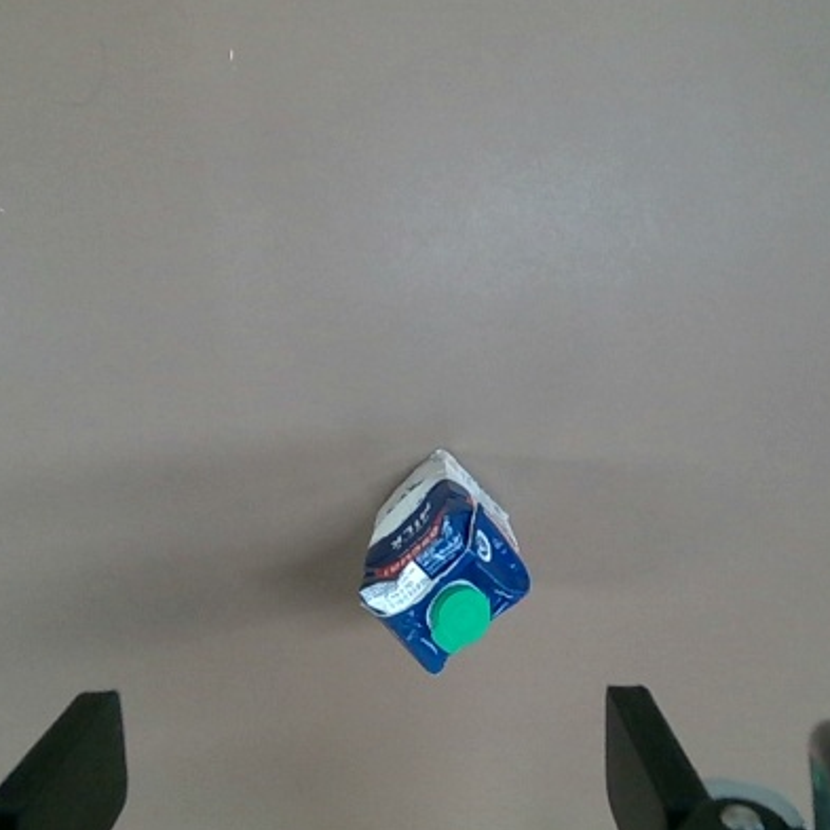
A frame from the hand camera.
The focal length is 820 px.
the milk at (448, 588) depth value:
17 in
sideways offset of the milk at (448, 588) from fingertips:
1 in right
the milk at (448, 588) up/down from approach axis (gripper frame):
3 in down
